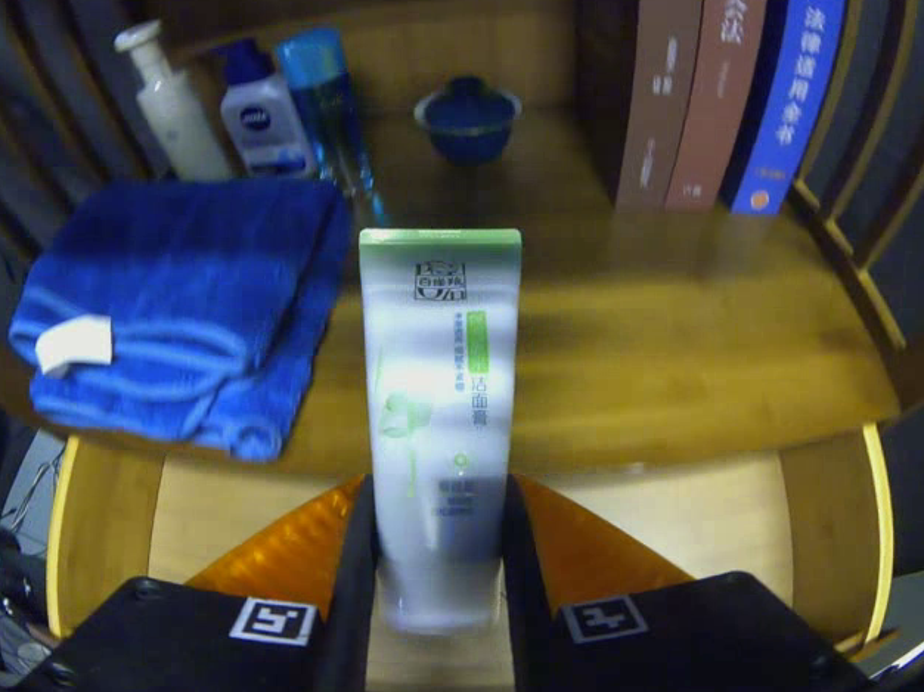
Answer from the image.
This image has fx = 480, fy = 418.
the white tube est. width: 3 cm.
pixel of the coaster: Coaster not visible.
the folded blue towel at 180,310 distance to camera: 18 cm.
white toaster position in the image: No white toaster in view.
